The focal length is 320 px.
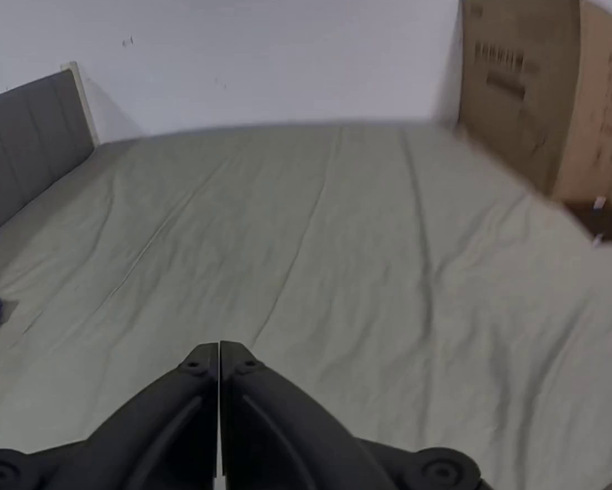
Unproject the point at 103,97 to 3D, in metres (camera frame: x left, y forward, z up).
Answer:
(0.792, 0.992, 0.603)

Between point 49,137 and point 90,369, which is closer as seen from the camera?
point 90,369

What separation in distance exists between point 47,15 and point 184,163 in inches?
37.13

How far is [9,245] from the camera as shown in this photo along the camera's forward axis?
1.700ft

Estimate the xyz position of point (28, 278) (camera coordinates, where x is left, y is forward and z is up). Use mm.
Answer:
(525, 443, -80)

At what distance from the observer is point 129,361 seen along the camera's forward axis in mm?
351

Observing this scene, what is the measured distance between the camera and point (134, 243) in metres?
0.544

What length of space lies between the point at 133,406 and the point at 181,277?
1.456ft

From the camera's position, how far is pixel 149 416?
0.206 feet

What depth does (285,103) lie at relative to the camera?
108.4cm

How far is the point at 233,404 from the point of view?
0.083m

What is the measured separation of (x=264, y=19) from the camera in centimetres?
89.1

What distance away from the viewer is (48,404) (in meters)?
0.274

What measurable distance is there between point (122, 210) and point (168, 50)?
0.696 metres

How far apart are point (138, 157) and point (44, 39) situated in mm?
750

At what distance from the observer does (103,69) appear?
0.921 m

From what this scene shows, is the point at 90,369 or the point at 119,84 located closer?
the point at 90,369

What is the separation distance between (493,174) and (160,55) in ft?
3.812

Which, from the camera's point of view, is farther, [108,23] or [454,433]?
[108,23]

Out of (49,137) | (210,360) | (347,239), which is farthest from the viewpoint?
(49,137)

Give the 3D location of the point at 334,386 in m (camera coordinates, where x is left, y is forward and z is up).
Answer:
(-0.041, 0.352, -0.163)

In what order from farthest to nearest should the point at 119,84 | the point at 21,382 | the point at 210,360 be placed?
the point at 119,84 → the point at 21,382 → the point at 210,360

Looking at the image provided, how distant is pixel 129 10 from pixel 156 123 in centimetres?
47.1
